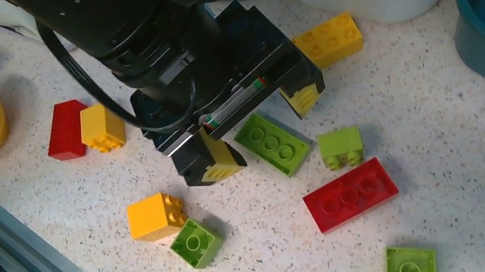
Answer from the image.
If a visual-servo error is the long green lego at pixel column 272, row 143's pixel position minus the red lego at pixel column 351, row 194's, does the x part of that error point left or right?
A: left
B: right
A
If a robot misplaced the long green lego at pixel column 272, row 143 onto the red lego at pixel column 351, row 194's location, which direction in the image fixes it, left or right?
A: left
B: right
A
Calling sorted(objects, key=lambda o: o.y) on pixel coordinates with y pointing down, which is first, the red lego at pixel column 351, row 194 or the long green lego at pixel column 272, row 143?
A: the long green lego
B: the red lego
A
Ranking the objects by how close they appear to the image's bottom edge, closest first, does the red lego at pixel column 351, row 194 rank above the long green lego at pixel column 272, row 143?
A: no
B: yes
B
